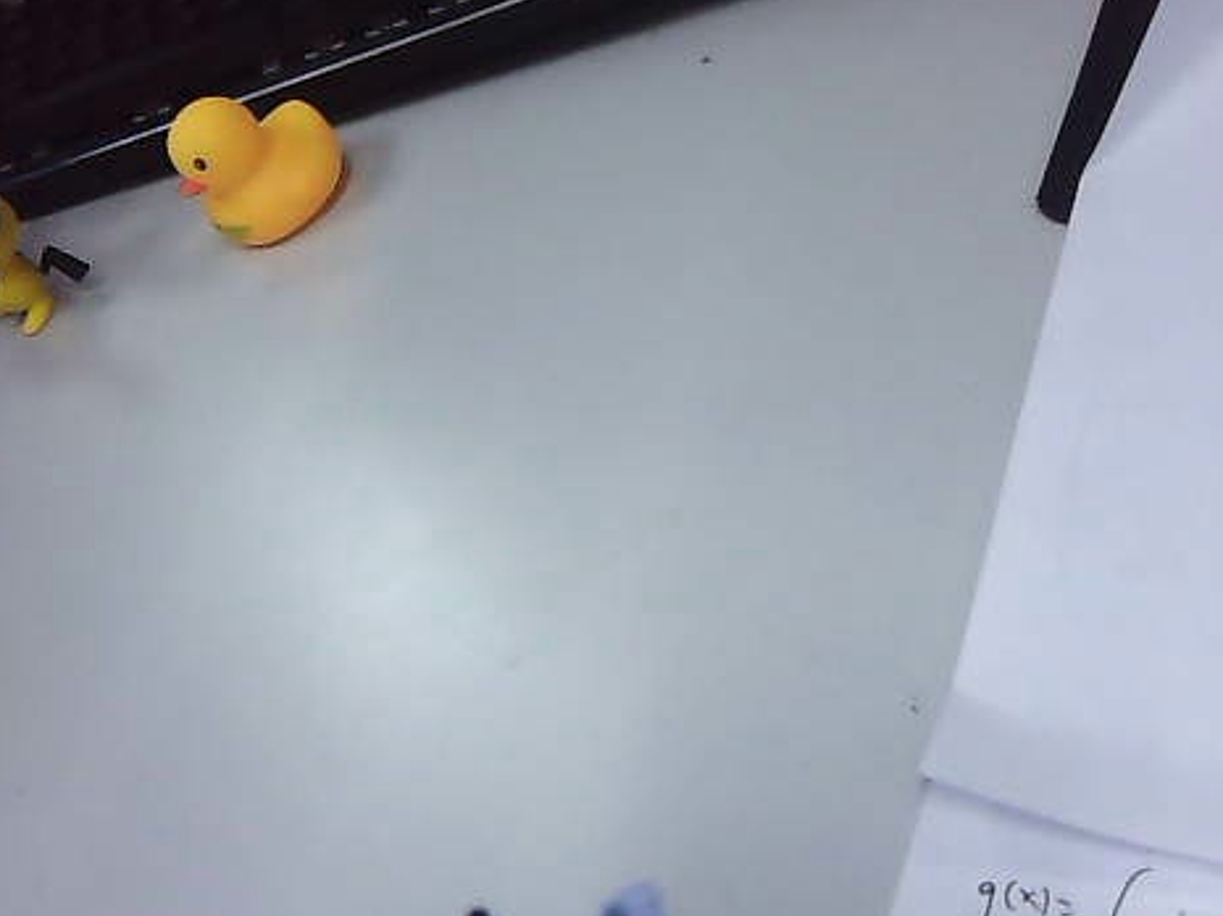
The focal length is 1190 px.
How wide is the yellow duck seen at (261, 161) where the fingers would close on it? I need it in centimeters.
Best guess: 5cm.
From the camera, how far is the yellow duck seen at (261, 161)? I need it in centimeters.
That's 36cm.
